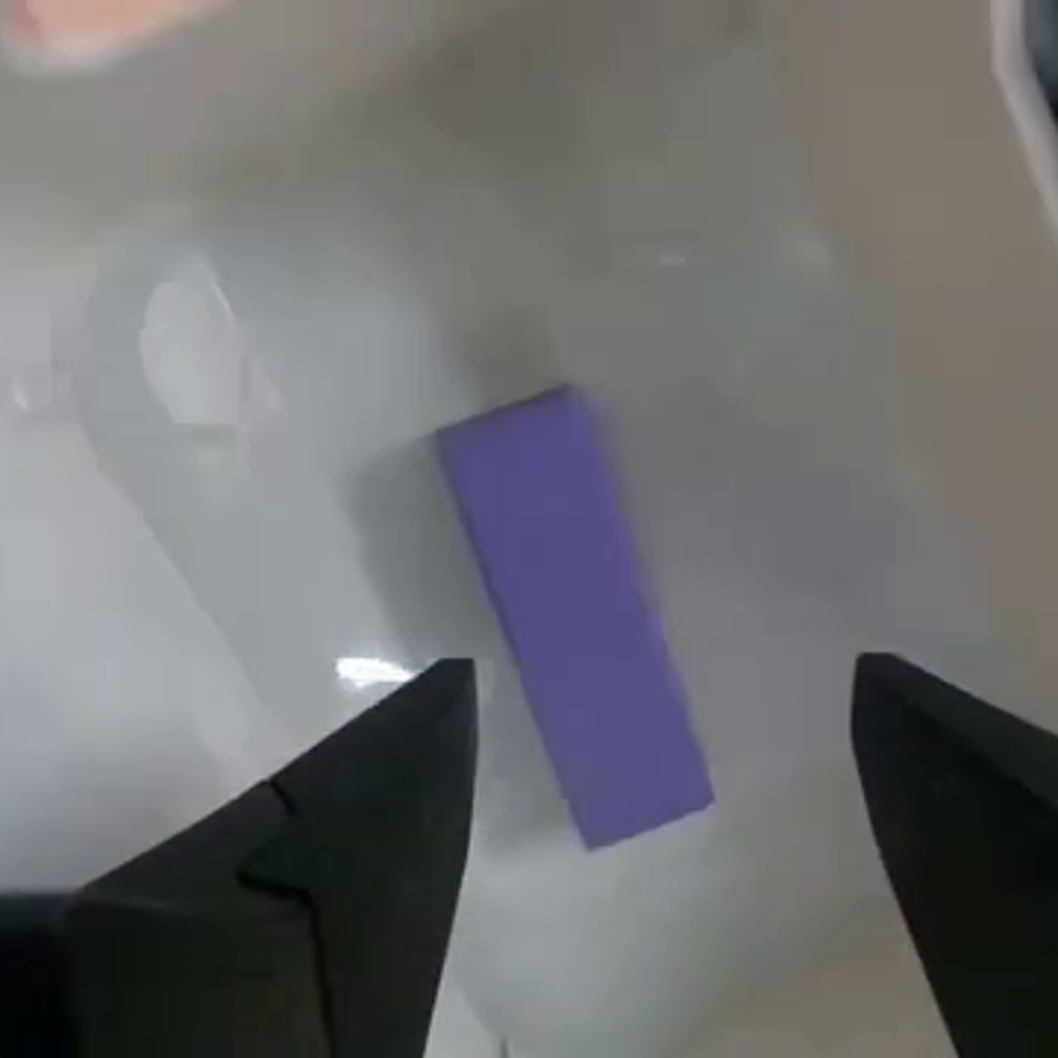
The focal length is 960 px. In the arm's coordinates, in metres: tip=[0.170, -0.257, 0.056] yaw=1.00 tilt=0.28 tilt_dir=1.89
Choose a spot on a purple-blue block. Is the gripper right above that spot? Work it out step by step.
Purple-blue block: pixel (524, 465)
Spot straight below the gripper: (593, 602)
Gap right in the picture ≈ -0.011 m
Gap up in the picture ≈ 0.023 m
Picture right, in the arm's axes = (cos(yaw), sin(yaw)) = (cos(1.00), sin(1.00)) = (0.540, 0.841)
Picture up, in the arm's axes = (-sin(yaw), cos(yaw)) = (-0.841, 0.540)
Move = gap right · picture right + gap up · picture up = -0.011 · (0.540, 0.841) + 0.023 · (-0.841, 0.540) = (-0.025, 0.003) m
New position = tip + move = (0.170, -0.257) + (-0.025, 0.003) = (0.145, -0.254) m
Distance to move = √((-0.025)² + 0.003²) = 0.025 m
Lined up (within 0.02 m)? 0.025 ≥ 0.02, so no
